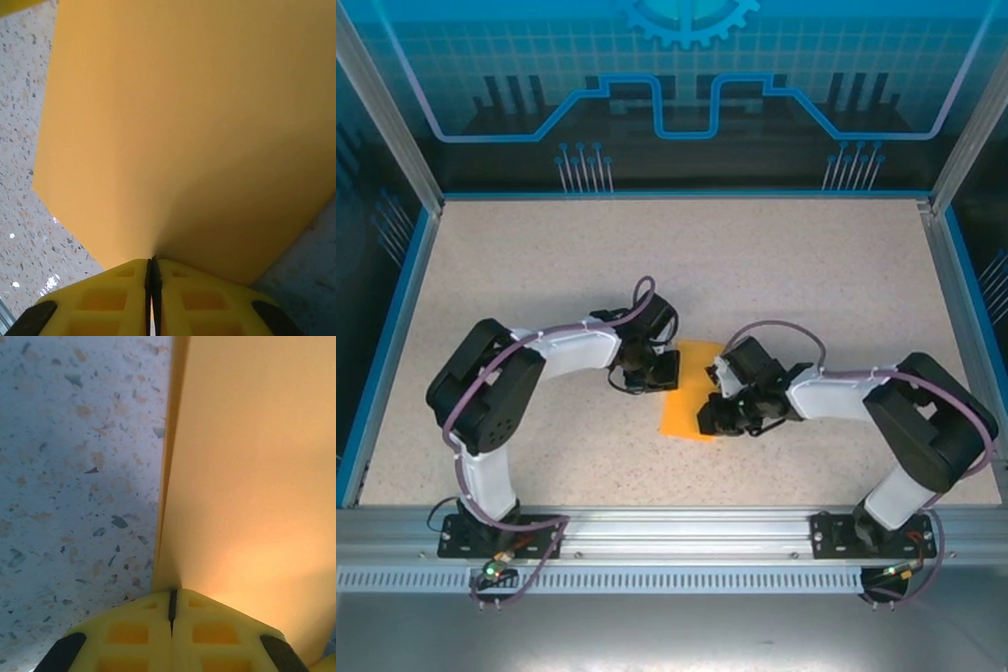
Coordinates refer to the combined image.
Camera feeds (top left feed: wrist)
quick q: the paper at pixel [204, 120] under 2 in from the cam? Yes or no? no
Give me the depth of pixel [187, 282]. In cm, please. It's 7.2 cm away.
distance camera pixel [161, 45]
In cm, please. Maybe 7.2 cm.
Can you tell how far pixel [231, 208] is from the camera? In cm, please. It's 7.1 cm away.
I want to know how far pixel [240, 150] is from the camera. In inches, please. I'd say 2.6 in.
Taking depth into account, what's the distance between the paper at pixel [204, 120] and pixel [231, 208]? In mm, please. Approximately 24 mm.
